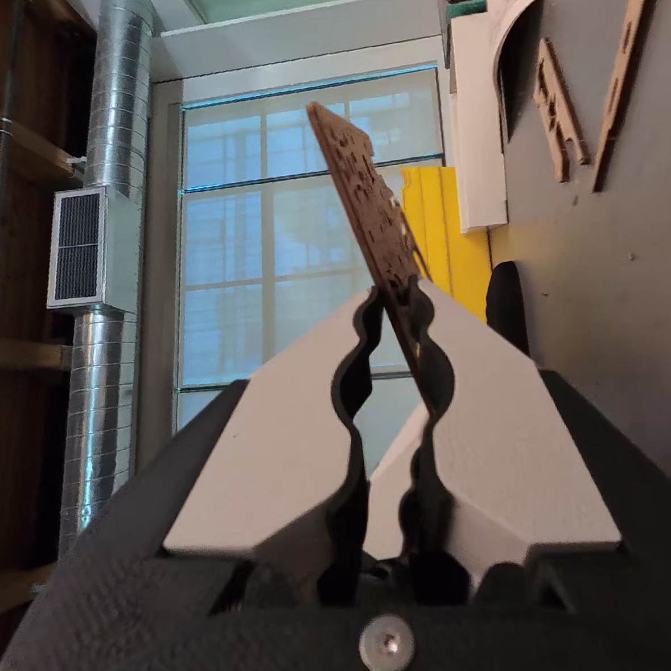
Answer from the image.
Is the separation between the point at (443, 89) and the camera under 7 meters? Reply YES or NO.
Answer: YES
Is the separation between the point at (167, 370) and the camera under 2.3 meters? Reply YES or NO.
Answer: NO
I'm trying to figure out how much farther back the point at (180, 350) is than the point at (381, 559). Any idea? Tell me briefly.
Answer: The depth of the point at (180, 350) exceeds that of the point at (381, 559) by 3.3 meters.
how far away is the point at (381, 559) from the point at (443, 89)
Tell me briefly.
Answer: The distance from the point at (443, 89) to the point at (381, 559) is 3.6 meters.
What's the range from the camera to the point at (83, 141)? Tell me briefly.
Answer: The point at (83, 141) lies at roughly 3.6 meters from the camera.
